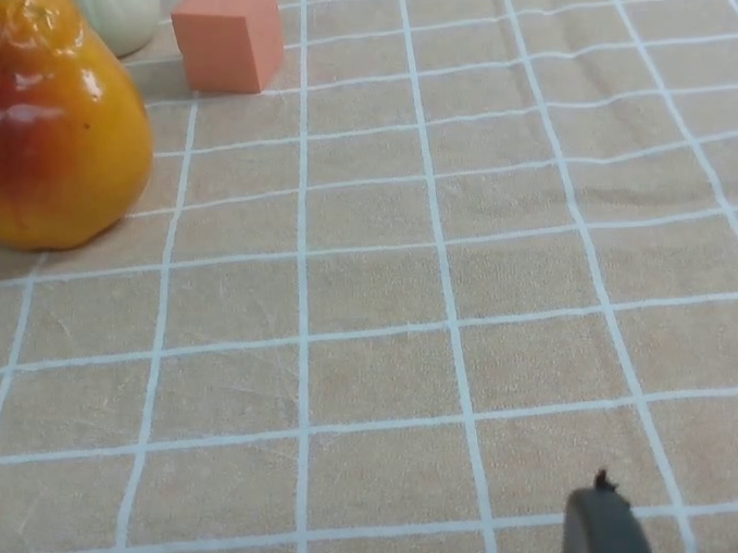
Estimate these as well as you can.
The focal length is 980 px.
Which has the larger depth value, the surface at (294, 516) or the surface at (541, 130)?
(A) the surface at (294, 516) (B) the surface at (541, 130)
(B) the surface at (541, 130)
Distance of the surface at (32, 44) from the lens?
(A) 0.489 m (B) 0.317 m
(B) 0.317 m
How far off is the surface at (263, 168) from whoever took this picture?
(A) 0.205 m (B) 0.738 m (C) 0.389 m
(C) 0.389 m
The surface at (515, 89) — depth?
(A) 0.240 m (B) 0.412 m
(B) 0.412 m
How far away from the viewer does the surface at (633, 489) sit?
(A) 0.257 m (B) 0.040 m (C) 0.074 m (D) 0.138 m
(A) 0.257 m
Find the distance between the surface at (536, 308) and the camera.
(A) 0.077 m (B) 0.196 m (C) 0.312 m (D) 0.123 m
(C) 0.312 m
